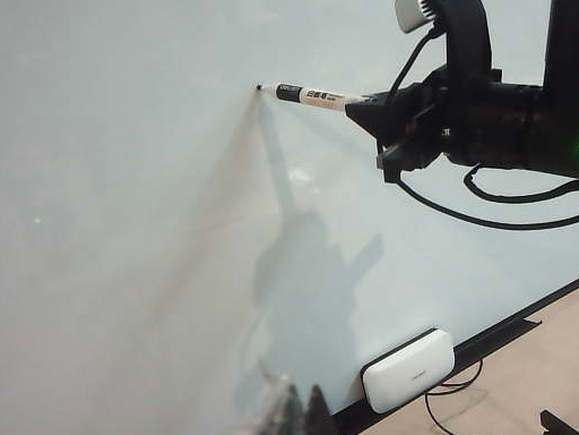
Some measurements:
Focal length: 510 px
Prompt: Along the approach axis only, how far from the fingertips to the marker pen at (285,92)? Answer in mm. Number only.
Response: 407

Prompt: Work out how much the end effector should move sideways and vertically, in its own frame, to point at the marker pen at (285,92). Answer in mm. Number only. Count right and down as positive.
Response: -57, 68

